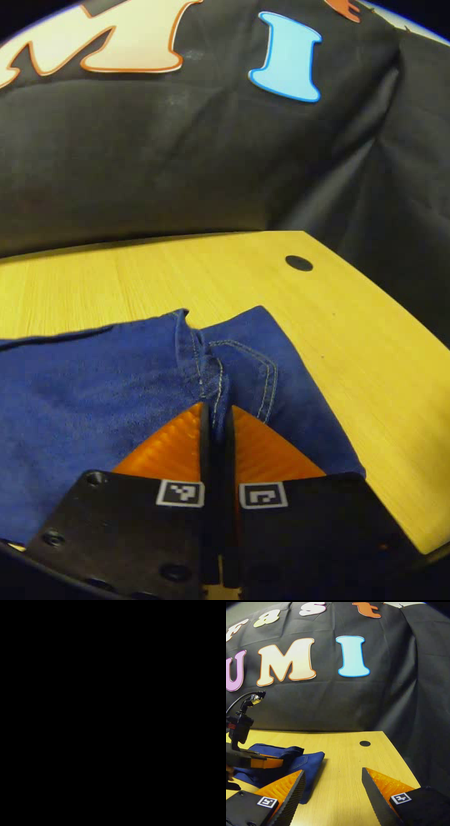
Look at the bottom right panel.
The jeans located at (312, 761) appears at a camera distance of 351 mm.
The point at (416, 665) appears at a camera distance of 567 mm.
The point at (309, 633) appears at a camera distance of 517 mm.
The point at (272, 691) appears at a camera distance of 590 mm.
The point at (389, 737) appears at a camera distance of 710 mm.
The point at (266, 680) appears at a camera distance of 564 mm.
